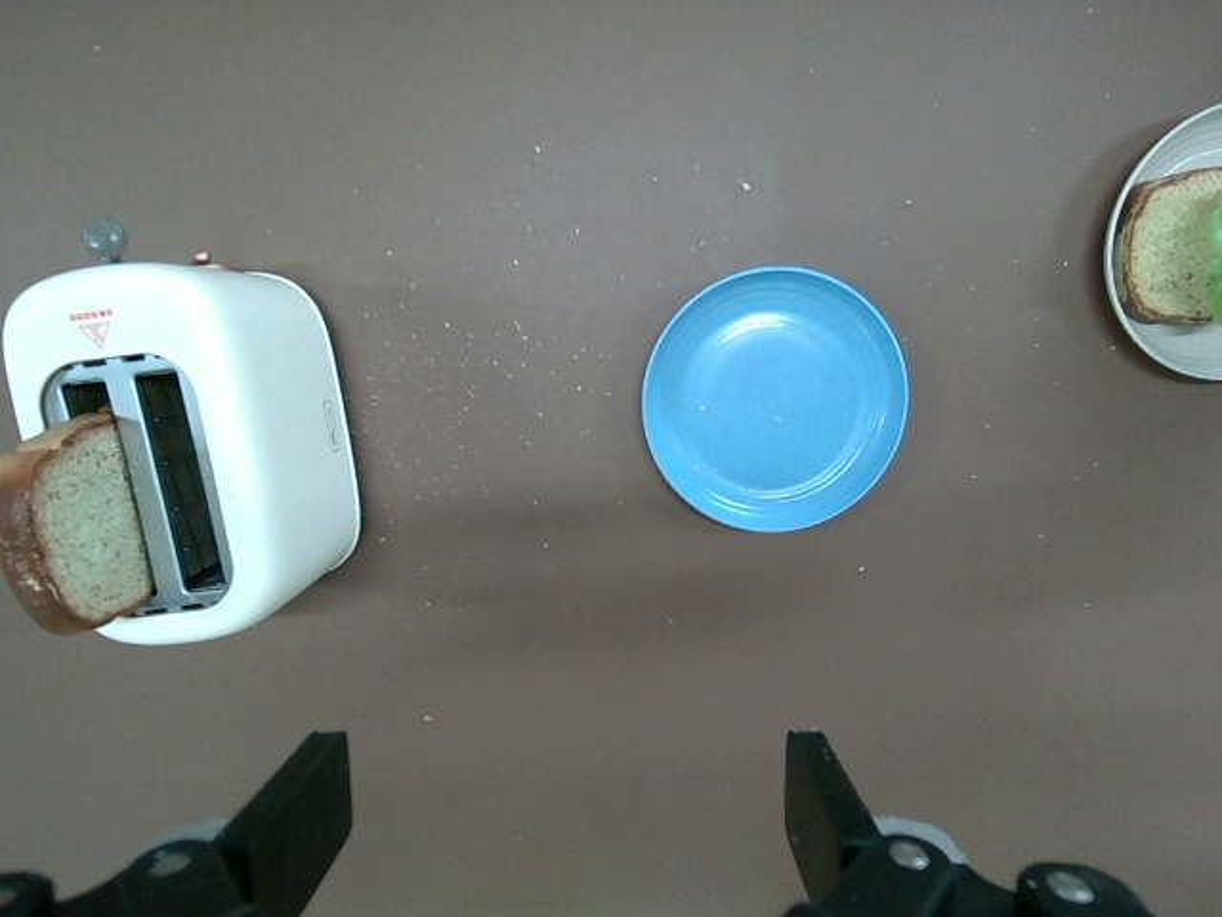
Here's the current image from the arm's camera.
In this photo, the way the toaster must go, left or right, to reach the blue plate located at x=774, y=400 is right.
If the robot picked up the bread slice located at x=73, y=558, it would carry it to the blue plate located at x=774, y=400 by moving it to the right in the frame.
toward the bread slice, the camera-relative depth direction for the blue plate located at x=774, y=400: closer
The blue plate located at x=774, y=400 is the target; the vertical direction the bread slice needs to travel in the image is up.
